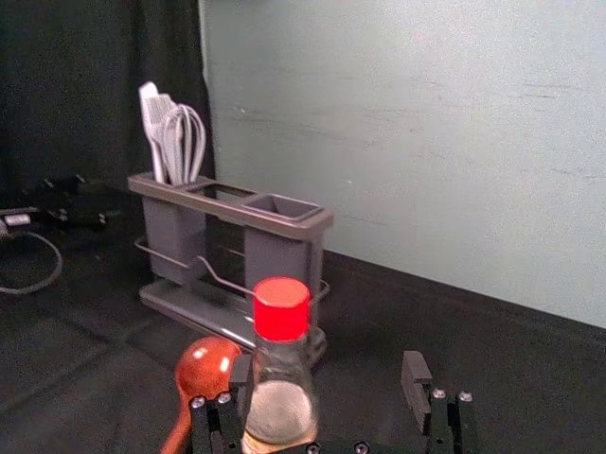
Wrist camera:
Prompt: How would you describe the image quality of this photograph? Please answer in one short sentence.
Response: The image is somewhat soft and grainy, with dark areas that show little detail.

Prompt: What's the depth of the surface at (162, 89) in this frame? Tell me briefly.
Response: Around 95.4 centimeters.

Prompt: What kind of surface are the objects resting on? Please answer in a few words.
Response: A surface covered in black cloth

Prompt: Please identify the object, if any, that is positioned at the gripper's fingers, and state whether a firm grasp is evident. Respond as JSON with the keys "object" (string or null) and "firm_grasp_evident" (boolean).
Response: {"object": "clear bottle with a red cap", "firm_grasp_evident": false}

